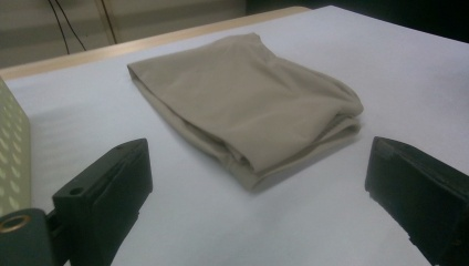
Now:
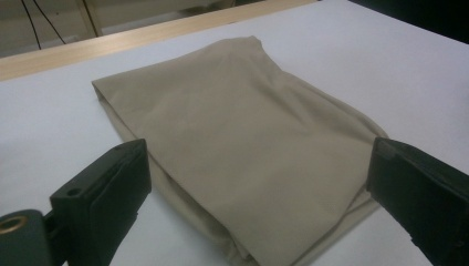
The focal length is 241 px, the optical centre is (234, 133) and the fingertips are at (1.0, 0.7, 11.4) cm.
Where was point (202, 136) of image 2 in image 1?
[210, 98]
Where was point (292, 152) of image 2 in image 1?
[279, 107]
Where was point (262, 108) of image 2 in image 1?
[258, 80]
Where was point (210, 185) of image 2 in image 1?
[216, 125]
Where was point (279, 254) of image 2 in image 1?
[264, 157]
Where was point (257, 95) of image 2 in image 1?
[254, 72]
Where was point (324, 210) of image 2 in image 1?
[299, 135]
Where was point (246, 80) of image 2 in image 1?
[246, 62]
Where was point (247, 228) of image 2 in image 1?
[241, 143]
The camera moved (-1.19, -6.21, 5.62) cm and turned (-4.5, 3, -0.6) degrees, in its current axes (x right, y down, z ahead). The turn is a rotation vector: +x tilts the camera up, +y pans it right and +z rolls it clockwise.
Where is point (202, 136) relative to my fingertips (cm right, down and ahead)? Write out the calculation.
In image 1: (210, 98)
Lens distortion: small
With the camera's turn undone = (210, 98) rotated by (4.5, -3, 0.6) degrees = (197, 78)
Parallax in y = 78 - 136 = -58 px
Pixels from centre = 78 - 133 = -55 px
Depth = (focal length × move down - pixels from centre × move ahead) / parallax = (241 × (-6.21) - (-55) × 5.62) / (-58) = (-1496.61 - (-309.1)) / (-58) = -1187.51 / (-58) = 20.5 cm
Right of the camera = (x - centre x) × depth / focal length = (202 - 234) × 20.5 / 241 = -2.7 cm
Down from the camera = (y - centre y) × depth / focal length = (136 - 133) × 20.5 / 241 = 0.3 cm
From the fingertips = (right, down, depth) - fingertips = (-2.7, 0.3, 20.5) - (1.0, 0.7, 11.4) = (-3.7, -0.4, 9.1) cm
Between the fingers? no
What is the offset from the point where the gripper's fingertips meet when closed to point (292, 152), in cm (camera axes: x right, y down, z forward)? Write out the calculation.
In image 1: (279, 107)
Lens distortion: small
With the camera's turn undone = (279, 107) rotated by (4.5, -3, 0.6) degrees = (267, 88)
Parallax in y = 88 - 152 = -64 px
Pixels from centre = 88 - 133 = -45 px
Depth = (focal length × move down - pixels from centre × move ahead) / parallax = (241 × (-6.21) - (-45) × 5.62) / (-64) = (-1496.61 - (-252.9)) / (-64) = -1243.71 / (-64) = 19.4 cm
Right of the camera = (x - centre x) × depth / focal length = (292 - 234) × 19.4 / 241 = 4.7 cm
Down from the camera = (y - centre y) × depth / focal length = (152 - 133) × 19.4 / 241 = 1.5 cm
From the fingertips = (right, down, depth) - fingertips = (4.7, 1.5, 19.4) - (1.0, 0.7, 11.4) = (3.7, 0.8, 8.0) cm
Between the fingers? no
